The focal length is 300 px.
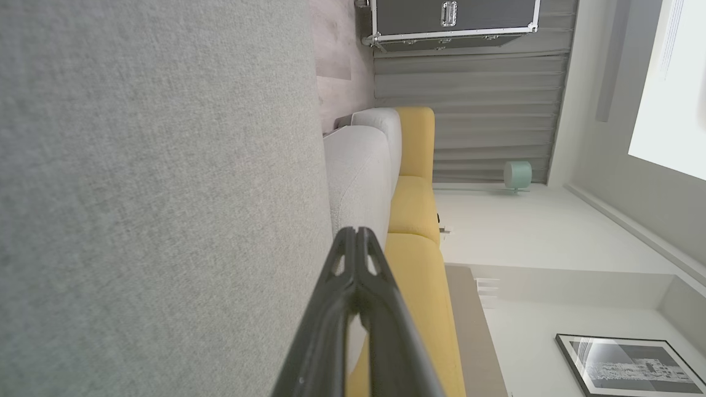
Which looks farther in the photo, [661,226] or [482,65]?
[482,65]

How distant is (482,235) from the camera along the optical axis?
2.404m

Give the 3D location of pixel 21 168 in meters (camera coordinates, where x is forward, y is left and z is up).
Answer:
(0.081, 0.094, 0.009)

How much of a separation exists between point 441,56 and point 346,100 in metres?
1.790

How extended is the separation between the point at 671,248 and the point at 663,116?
111.9 centimetres

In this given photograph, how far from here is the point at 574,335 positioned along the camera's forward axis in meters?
1.705

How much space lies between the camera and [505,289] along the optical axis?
201.7 cm

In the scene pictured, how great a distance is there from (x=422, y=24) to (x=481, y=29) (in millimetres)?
427

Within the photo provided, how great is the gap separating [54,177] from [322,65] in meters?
1.645

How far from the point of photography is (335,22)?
1.803 metres

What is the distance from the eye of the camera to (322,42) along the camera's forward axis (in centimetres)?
157.0

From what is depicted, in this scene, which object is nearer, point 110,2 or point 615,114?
point 110,2

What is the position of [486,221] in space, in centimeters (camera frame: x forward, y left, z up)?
(265.9, -118.5, -20.2)

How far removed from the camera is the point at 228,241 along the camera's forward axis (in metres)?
0.169

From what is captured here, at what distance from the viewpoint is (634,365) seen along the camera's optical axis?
1488 millimetres

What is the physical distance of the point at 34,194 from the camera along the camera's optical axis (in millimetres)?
84

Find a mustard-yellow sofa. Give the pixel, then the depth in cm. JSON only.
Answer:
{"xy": [415, 205], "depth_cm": 216.7}

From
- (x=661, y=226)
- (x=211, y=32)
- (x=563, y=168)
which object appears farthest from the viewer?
(x=563, y=168)
